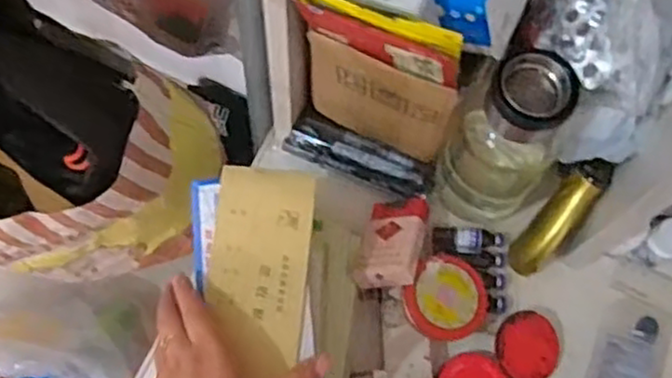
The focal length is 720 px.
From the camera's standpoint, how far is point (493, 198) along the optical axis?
0.65 metres

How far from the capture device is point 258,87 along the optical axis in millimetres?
634

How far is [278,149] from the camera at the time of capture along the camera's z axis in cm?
70.5

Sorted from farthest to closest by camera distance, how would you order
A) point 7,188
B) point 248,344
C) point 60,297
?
point 60,297 > point 7,188 > point 248,344

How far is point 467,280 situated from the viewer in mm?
632

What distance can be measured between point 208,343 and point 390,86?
0.763 feet

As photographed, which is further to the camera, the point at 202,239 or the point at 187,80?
the point at 187,80

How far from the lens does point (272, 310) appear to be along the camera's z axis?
0.54 metres

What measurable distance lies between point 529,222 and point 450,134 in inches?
5.12

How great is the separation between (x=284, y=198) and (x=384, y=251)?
0.389 ft

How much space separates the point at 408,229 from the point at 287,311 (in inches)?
5.97

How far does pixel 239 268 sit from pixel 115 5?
0.37 metres

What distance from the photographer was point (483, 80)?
1.840ft

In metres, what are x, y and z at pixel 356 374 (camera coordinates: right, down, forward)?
(0.018, 0.161, 0.625)

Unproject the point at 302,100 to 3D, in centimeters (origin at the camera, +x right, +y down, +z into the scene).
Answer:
(-3.1, -8.2, 66.6)

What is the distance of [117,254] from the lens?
2.418 feet

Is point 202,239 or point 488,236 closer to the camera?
point 202,239

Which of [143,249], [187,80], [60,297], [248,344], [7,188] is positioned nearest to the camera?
[248,344]

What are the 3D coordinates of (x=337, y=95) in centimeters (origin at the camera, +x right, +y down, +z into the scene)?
(0.1, -7.9, 60.9)

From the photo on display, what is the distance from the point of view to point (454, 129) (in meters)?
0.59

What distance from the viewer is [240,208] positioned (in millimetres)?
558

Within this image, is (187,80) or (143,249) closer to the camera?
(143,249)

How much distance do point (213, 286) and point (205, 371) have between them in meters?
0.09
